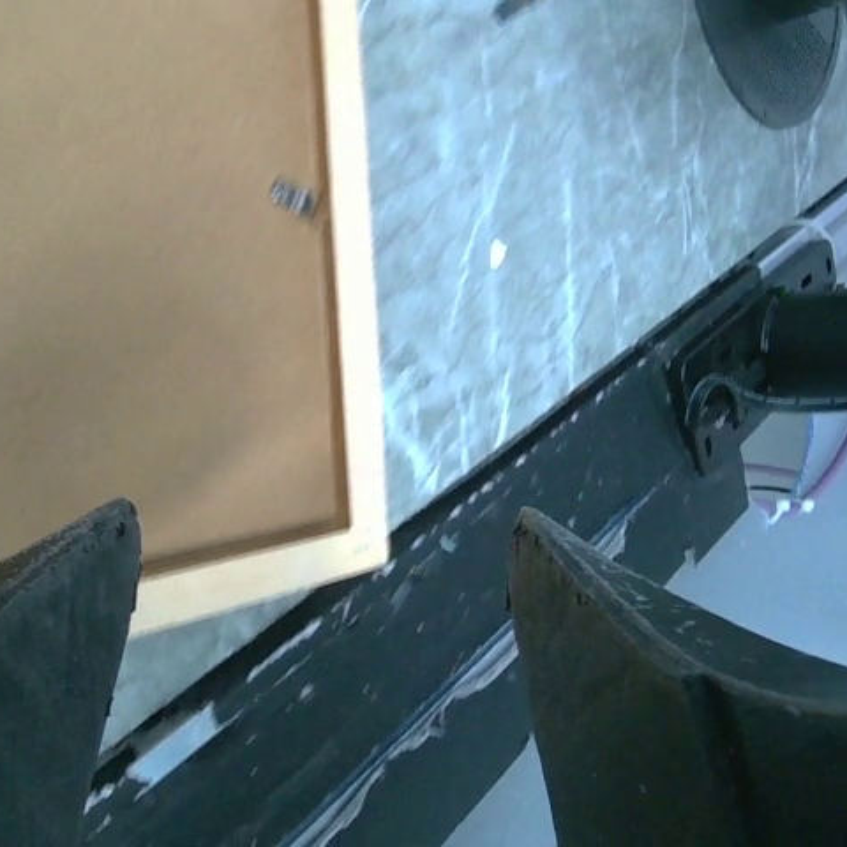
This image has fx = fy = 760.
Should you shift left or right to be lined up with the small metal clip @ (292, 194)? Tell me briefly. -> To grasp the small metal clip @ (292, 194), the jaws have to slide left.
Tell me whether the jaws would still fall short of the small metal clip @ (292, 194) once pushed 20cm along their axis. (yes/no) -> no
